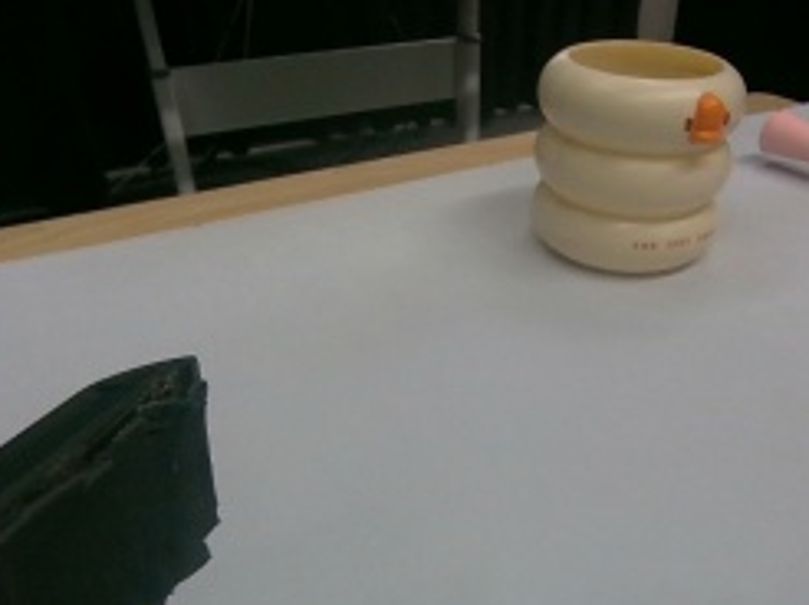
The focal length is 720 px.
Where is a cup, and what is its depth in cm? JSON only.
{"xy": [636, 156], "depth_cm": 33.9}
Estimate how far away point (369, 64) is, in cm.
171.4
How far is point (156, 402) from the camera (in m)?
0.076
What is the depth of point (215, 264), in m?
0.377
